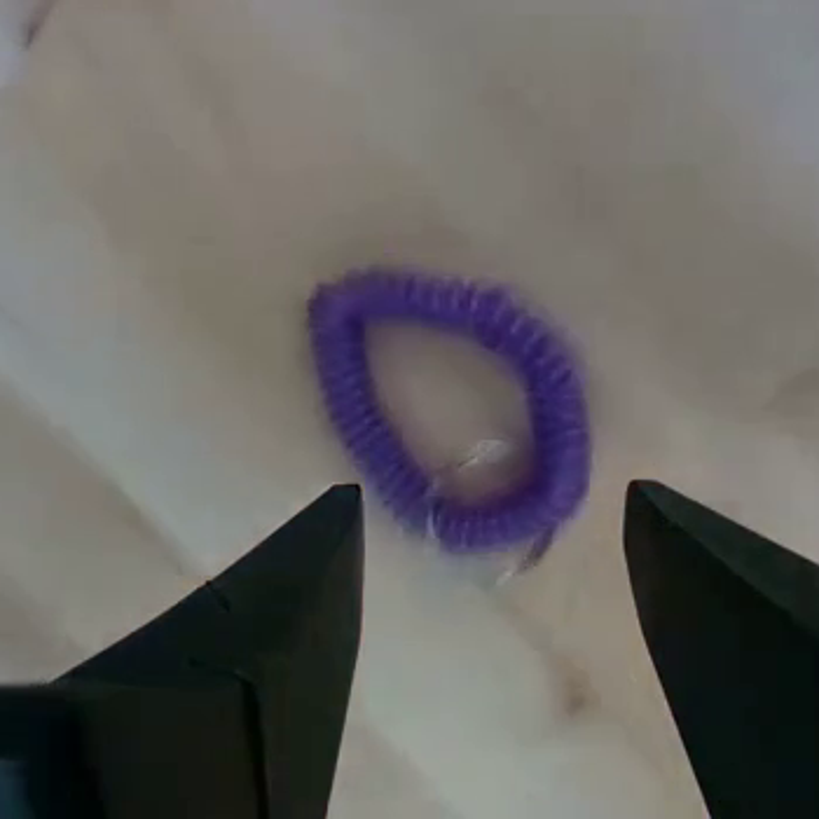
- With 5 centimetres more along my pointing direction, would I still be short of the purple keychain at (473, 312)? Answer yes or no.
- no
- Can you confirm the jaws are lined up with the purple keychain to within 4.9 centimetres? Answer yes or no.
- yes
